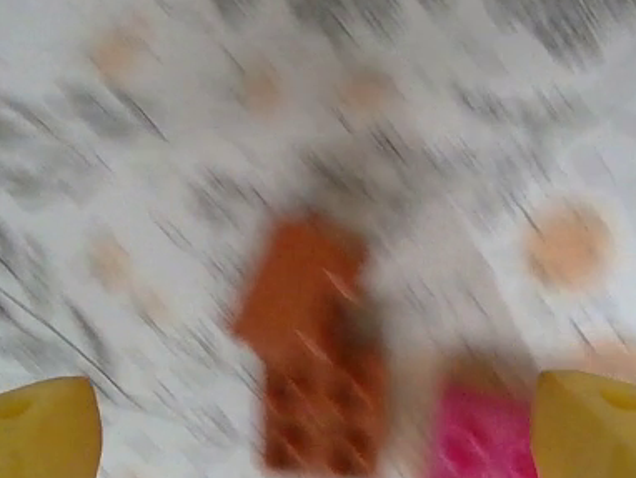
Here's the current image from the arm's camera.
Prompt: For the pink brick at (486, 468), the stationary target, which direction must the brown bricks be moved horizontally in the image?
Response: right

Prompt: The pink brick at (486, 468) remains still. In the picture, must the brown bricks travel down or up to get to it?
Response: down

